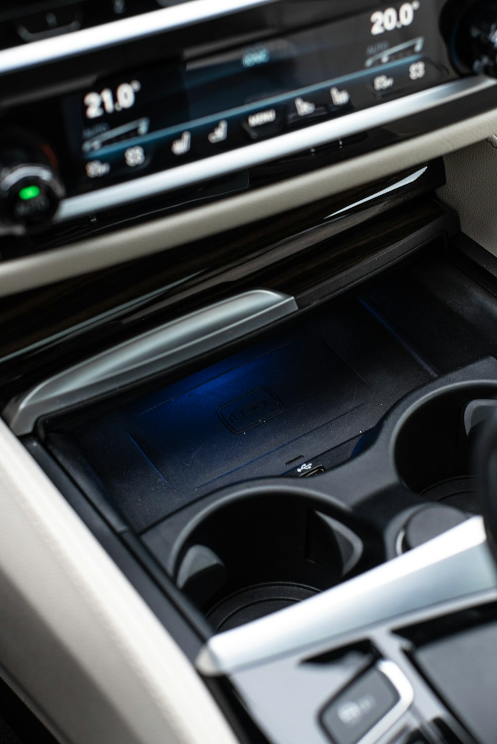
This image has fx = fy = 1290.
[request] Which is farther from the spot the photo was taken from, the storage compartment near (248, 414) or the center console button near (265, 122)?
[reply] the storage compartment
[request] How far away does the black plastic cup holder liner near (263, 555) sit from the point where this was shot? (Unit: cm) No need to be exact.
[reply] 59 centimeters
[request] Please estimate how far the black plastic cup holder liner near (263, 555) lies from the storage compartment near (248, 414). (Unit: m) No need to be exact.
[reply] 0.07 meters
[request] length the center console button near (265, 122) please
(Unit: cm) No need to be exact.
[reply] 2 centimeters
